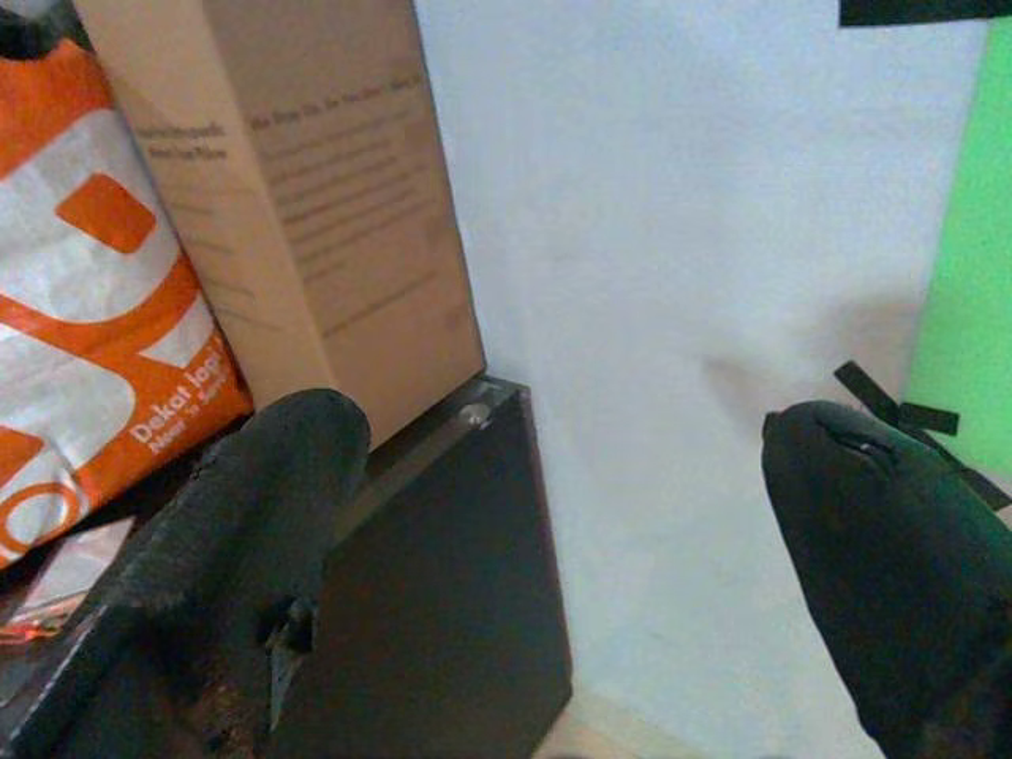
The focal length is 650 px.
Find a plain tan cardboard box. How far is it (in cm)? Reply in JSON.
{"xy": [282, 117], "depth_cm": 41.5}
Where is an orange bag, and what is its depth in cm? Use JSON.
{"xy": [117, 372], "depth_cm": 50.6}
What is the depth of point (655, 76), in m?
0.400
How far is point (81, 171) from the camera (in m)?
0.461
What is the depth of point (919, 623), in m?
0.066
